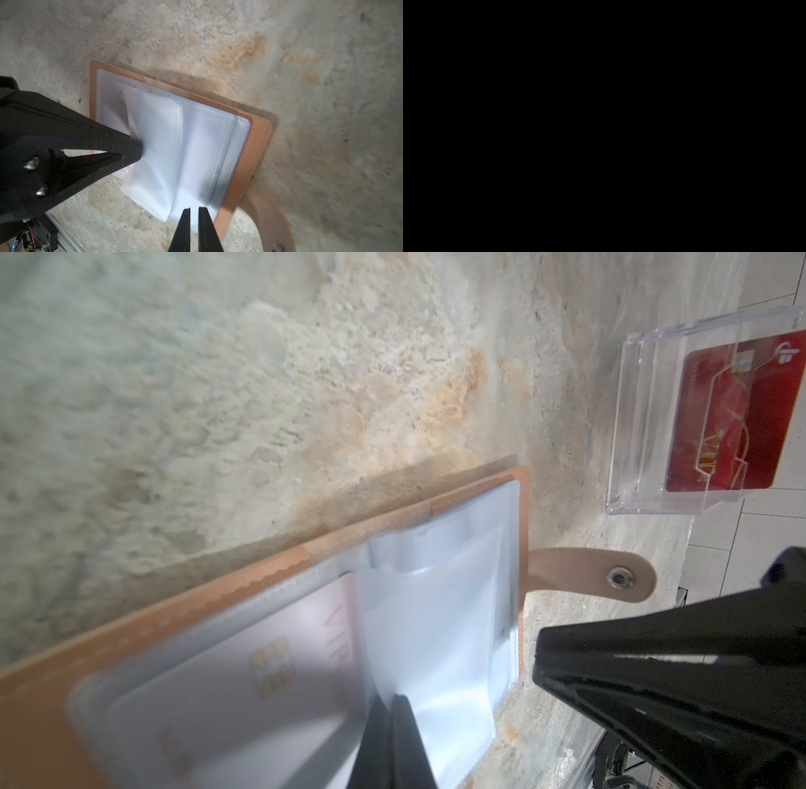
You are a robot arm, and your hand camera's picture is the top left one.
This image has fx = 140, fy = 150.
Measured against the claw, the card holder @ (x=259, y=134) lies right.
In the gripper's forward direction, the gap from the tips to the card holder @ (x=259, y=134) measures two centimetres.
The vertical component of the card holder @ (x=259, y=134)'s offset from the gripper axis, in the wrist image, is five centimetres up.
